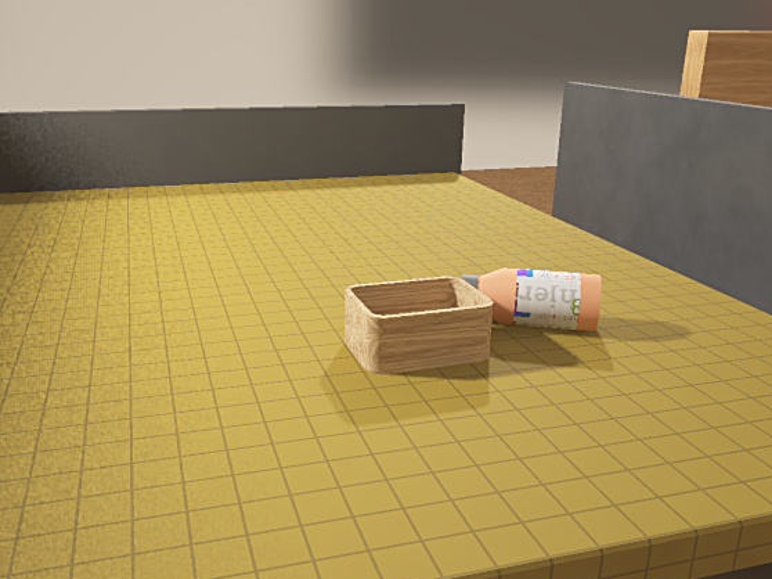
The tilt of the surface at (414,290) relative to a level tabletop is 90°.
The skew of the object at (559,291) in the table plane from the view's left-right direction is 10°.
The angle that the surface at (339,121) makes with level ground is 90°.
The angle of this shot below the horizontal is 19°.
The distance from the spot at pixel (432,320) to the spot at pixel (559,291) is 5 inches.
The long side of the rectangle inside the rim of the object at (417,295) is 3 inches.
